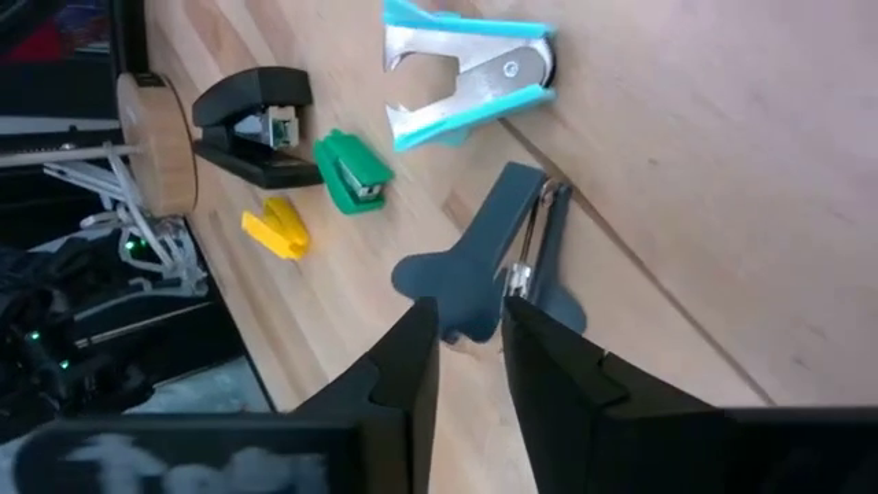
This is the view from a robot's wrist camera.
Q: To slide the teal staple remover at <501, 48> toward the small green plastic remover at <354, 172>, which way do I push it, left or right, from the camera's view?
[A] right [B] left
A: B
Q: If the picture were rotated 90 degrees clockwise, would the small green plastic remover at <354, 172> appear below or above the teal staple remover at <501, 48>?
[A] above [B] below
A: A
